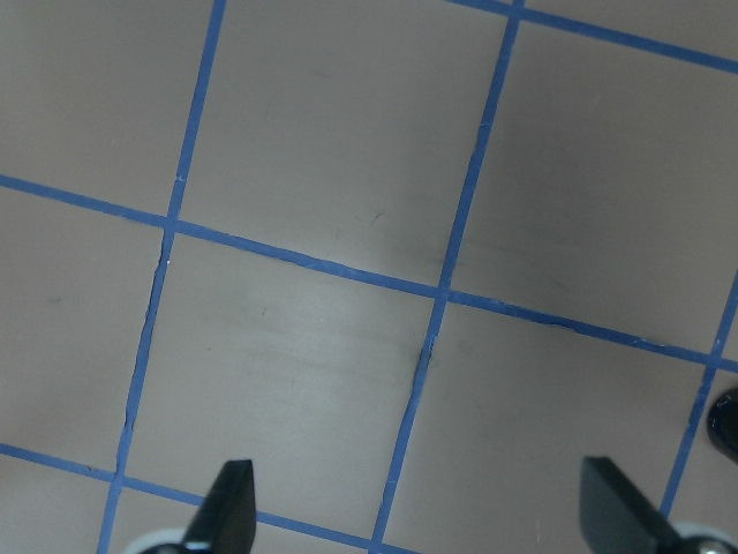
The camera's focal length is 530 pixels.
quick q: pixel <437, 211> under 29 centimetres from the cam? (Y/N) N
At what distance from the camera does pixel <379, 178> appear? About 45.1 centimetres.
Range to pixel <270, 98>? It's 44.7 centimetres away.
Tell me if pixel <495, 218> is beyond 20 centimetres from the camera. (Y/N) Y
